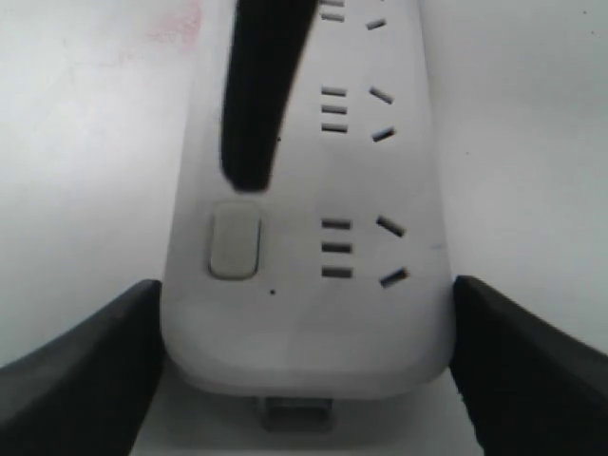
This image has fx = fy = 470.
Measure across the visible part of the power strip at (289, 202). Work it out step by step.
Physical size ≈ 6.5 cm
Endpoints: (175, 202), (441, 202)
Size in the image = 441 - 175 = 266 px
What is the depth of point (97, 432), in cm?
8.6
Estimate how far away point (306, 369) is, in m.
0.097
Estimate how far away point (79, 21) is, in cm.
16.9
